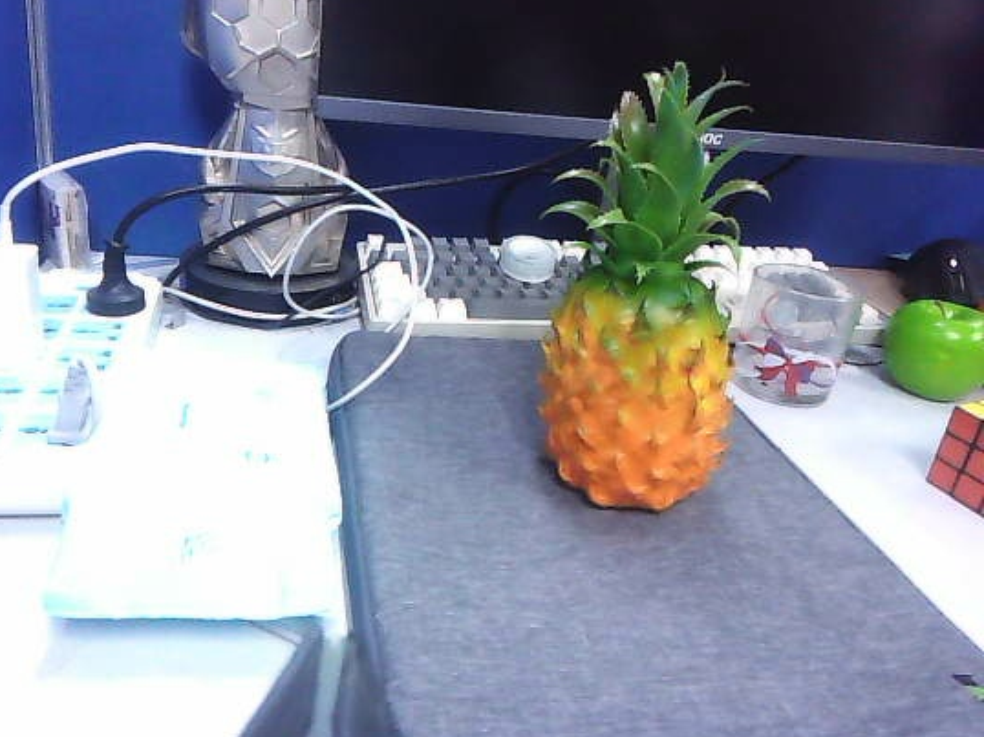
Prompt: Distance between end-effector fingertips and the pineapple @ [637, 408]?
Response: Approximately 34.4 centimetres.

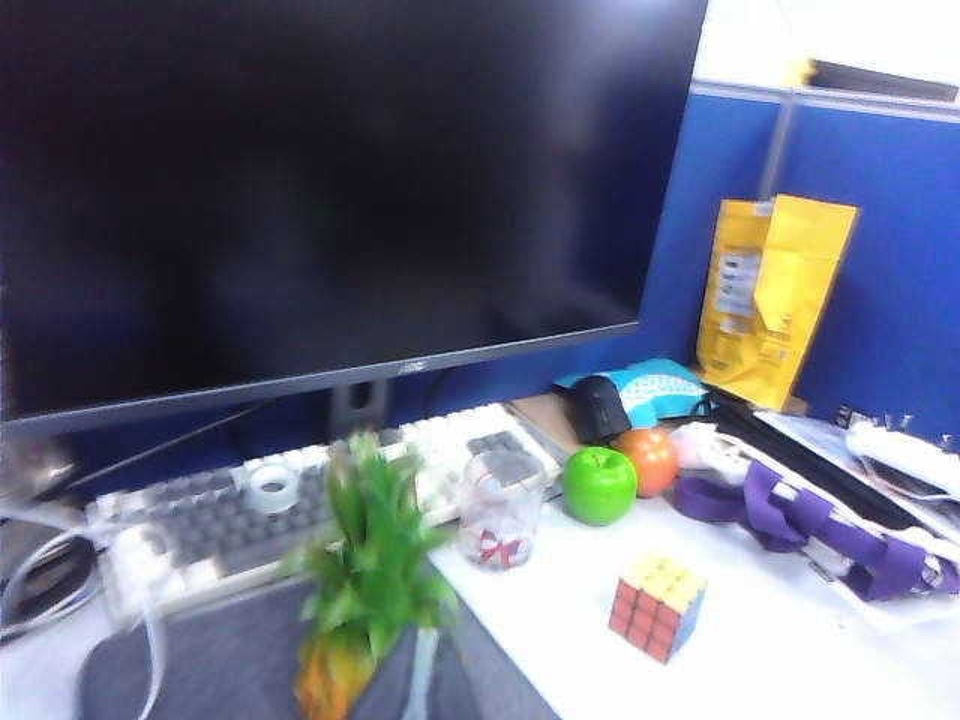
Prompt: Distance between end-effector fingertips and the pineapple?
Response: Approximately 28.5 centimetres.

